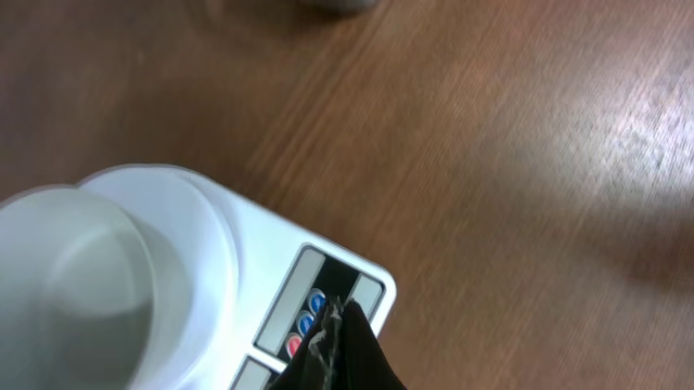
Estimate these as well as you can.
Estimate how far from the lens the white scale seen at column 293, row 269 is. A rough figure will do.
=> around 21 centimeters
Right or left: which way to slide the gripper toward the white scale?
=> left
Which way should the end effector shift to line up with the white bowl seen at column 78, row 288, left or right?
=> left
How much more must the gripper move forward for its fingers to be level with the white bowl seen at column 78, row 288? A rough figure will do.
=> around 9 centimeters
What is the fingertip distance to the blue button seen at column 317, row 297? A rough figure will do.
=> around 12 centimeters
